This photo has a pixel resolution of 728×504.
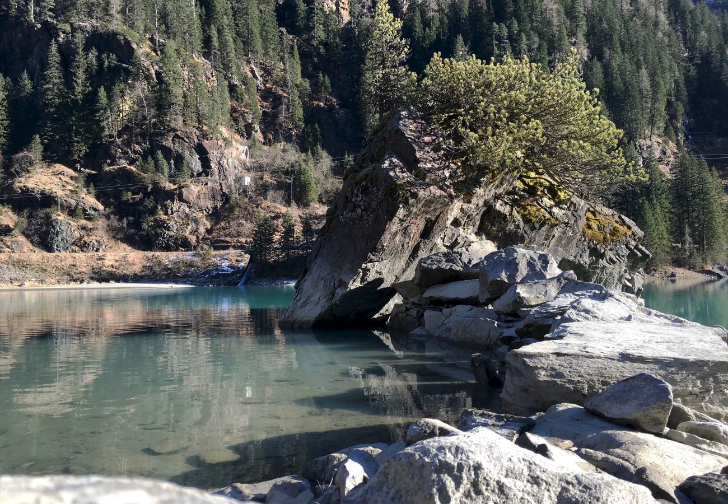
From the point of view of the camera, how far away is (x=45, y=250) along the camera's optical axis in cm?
7538

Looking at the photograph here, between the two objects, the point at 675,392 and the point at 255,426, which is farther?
the point at 255,426

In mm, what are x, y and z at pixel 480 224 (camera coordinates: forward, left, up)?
(23484, -4978, 1182)

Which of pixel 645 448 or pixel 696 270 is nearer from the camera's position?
pixel 645 448

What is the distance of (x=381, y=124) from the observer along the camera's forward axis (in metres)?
24.3

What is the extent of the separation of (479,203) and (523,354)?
48.7 feet

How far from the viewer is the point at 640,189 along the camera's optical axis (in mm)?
66375

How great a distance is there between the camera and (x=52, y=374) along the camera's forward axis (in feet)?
41.9

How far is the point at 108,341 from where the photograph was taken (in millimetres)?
18234

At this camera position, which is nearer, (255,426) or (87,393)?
(255,426)

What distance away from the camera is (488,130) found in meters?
21.3

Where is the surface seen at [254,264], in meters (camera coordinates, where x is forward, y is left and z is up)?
(72.00, 14.31, -1.65)

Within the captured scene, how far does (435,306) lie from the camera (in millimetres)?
19203

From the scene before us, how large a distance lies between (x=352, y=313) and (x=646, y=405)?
52.8 feet

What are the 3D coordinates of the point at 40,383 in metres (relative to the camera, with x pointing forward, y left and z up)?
(11.94, 7.02, -2.85)

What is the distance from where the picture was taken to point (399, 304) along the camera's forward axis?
21.3 meters

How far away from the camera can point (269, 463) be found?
23.7 feet

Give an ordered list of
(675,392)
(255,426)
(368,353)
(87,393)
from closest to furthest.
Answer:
(675,392), (255,426), (87,393), (368,353)

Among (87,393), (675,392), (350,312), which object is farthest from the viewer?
(350,312)

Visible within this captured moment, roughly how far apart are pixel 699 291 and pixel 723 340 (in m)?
37.2

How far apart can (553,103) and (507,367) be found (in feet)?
57.9

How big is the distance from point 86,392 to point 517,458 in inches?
391

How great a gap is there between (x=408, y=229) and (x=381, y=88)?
1281cm
